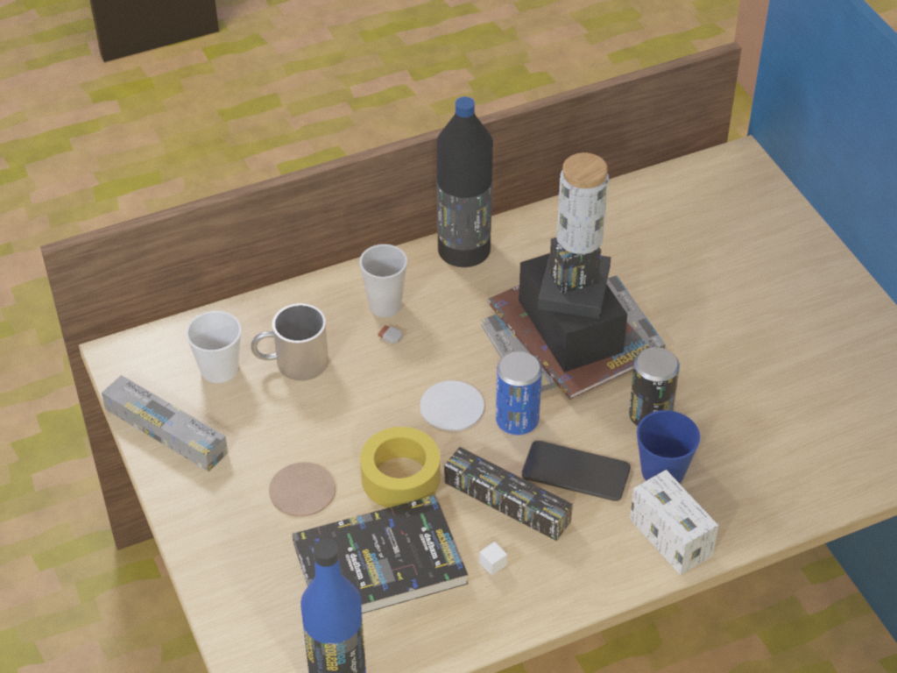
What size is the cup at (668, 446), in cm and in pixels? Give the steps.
Physical size ≈ 8.6 cm
Endpoints: (637, 444), (697, 448)
Apparent size = √((697 - 637)² + (448 - 444)²) = 60 px
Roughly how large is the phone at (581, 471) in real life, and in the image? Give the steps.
Physical size ≈ 15.0 cm
Endpoints: (526, 458), (626, 482)
Apparent size = √((626 - 526)² + (482 - 458)²) = 103 px
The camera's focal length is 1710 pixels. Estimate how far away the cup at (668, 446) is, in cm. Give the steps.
Depth = focal length · physical size / apparent size = 1710 · 8.6 / 60 = 245.1 cm
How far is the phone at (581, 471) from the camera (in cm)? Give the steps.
Depth = focal length · physical size / apparent size = 1710 · 15.0 / 103 = 249.0 cm
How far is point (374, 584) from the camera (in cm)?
235.9
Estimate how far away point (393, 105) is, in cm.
411.3
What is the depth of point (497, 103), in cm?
411.6
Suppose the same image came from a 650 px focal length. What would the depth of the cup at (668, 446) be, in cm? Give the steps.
Depth = focal length · physical size / apparent size = 650 · 8.6 / 60 = 93.2 cm
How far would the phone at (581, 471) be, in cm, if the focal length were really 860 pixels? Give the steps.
Depth = focal length · physical size / apparent size = 860 · 15.0 / 103 = 125.2 cm
